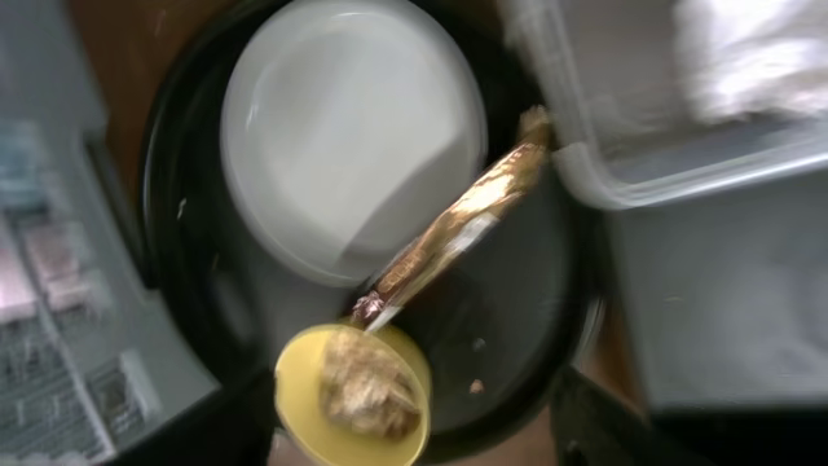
<question>would 400 millimeters of forward travel leave the gripper short of the yellow bowl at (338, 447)
(yes/no)</question>
<answer>no</answer>
<question>Left or right: where is the yellow bowl relative to the jaws?</question>
<answer>left</answer>
